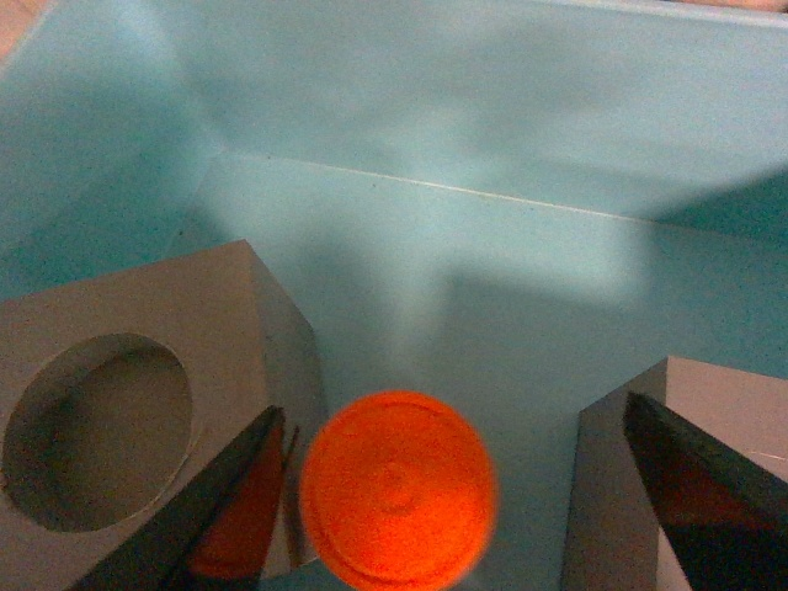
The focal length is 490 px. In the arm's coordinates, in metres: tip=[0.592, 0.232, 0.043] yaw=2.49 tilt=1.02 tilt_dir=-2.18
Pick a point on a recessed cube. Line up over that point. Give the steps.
Recessed cube: at (124, 394)
Spot straight below the gripper: (432, 430)
Offset right in the picture: about -0.086 m
Offset up in the picture: about 0.014 m
Picture right, in the arm's axes = (cos(yaw), sin(yaw)) = (cos(2.49), sin(2.49)) = (-0.795, 0.606)
Picture up, in the arm's axes = (-sin(yaw), cos(yaw)) = (-0.606, -0.795)
Move = offset right * picture right + offset up * picture up = -0.086 * (-0.795, 0.606) + 0.014 * (-0.606, -0.795) = (0.060, -0.063) m
Goal = tip + move = (0.592, 0.232) + (0.060, -0.063) = (0.652, 0.169) m
Distance to move = sqrt(0.060^2 + (-0.063)^2) = 0.087 m
Lined up before moving (within 0.02 m)? 0.087 >= 0.02, so no
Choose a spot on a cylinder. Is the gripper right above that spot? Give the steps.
Cylinder: at (397, 484)
Spot straight below the gripper: (432, 430)
Offset right in the picture: about -0.009 m
Offset up in the picture: about -0.012 m
Picture right, in the arm's axes = (cos(yaw), sin(yaw)) = (cos(2.49), sin(2.49)) = (-0.795, 0.606)
Picture up, in the arm's axes = (-sin(yaw), cos(yaw)) = (-0.606, -0.795)
Move = offset right * picture right + offset up * picture up = -0.009 * (-0.795, 0.606) + (-0.012) * (-0.606, -0.795) = (0.014, 0.004) m
Goal = tip + move = (0.592, 0.232) + (0.014, 0.004) = (0.606, 0.236) m
Distance to move = sqrt(0.014^2 + 0.004^2) = 0.015 m
Lined up (within 0.02 m)? 0.015 < 0.02, so yes
